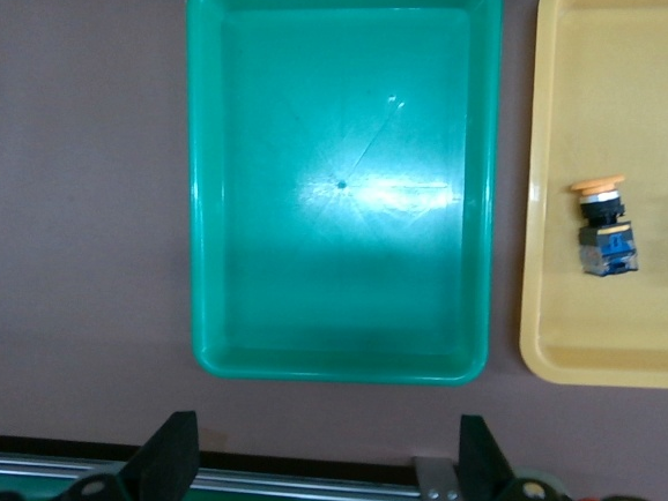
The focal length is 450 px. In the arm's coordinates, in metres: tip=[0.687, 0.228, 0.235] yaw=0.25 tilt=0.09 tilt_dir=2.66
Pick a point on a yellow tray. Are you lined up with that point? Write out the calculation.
Yellow tray: at (632, 76)
Going straight down, the gripper lands at: (364, 315)
Error right in the image ≈ 0.225 m
Error up in the image ≈ 0.198 m
Image right, in the arm's axes = (cos(yaw), sin(yaw)) = (cos(0.25), sin(0.25)) = (0.969, 0.247)
Image up, in the arm's axes = (-sin(yaw), cos(yaw)) = (-0.247, 0.969)
Move = error right × image right + error up × image up = 0.225 × (0.969, 0.247) + 0.198 × (-0.247, 0.969) = (0.169, 0.247) m
Goal = tip + move = (0.687, 0.228) + (0.169, 0.247) = (0.856, 0.475) m
Distance to move = √(0.169² + 0.247²) = 0.299 m
Lined up (within 0.02 m)? 0.299 ≥ 0.02, so no
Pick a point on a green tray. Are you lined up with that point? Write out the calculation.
Green tray: at (344, 99)
Going straight down, the gripper lands at: (364, 315)
Error right in the image ≈ -0.013 m
Error up in the image ≈ 0.187 m
Image right, in the arm's axes = (cos(yaw), sin(yaw)) = (cos(0.25), sin(0.25)) = (0.969, 0.247)
Image up, in the arm's axes = (-sin(yaw), cos(yaw)) = (-0.247, 0.969)
Move = error right × image right + error up × image up = -0.013 × (0.969, 0.247) + 0.187 × (-0.247, 0.969) = (-0.059, 0.178) m
Goal = tip + move = (0.687, 0.228) + (-0.059, 0.178) = (0.628, 0.406) m
Distance to move = √((-0.059)² + 0.178²) = 0.188 m
Lined up (within 0.02 m)? 0.188 ≥ 0.02, so no
